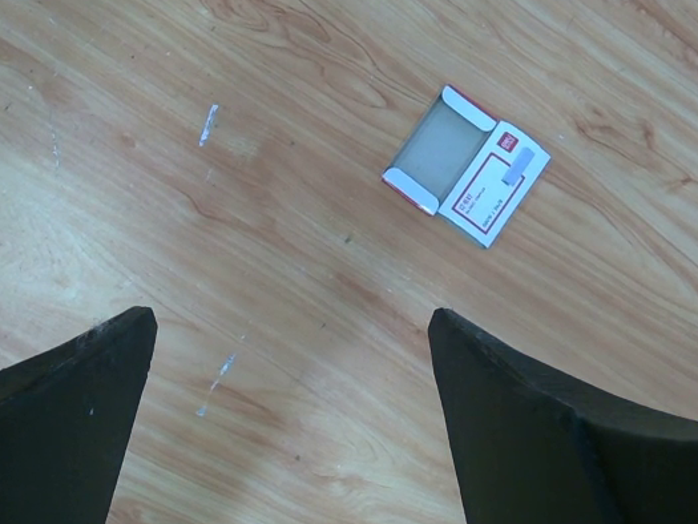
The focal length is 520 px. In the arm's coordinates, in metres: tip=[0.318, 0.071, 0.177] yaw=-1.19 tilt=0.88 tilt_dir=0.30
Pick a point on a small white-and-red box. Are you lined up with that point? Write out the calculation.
Small white-and-red box: at (465, 165)
Going straight down, the gripper lands at: (275, 289)
Gap right in the image ~ 0.114 m
Gap up in the image ~ 0.075 m
Image right, in the arm's axes = (cos(yaw), sin(yaw)) = (cos(-1.19), sin(-1.19)) = (0.372, -0.928)
Image up, in the arm's axes = (-sin(yaw), cos(yaw)) = (0.928, 0.372)
Move = gap right * image right + gap up * image up = 0.114 * (0.372, -0.928) + 0.075 * (0.928, 0.372) = (0.112, -0.078) m
New position = tip + move = (0.318, 0.071) + (0.112, -0.078) = (0.430, -0.007) m
Distance to move = sqrt(0.112**2 + (-0.078)**2) = 0.136 m
Lined up (within 0.02 m)? 0.136 >= 0.02, so no
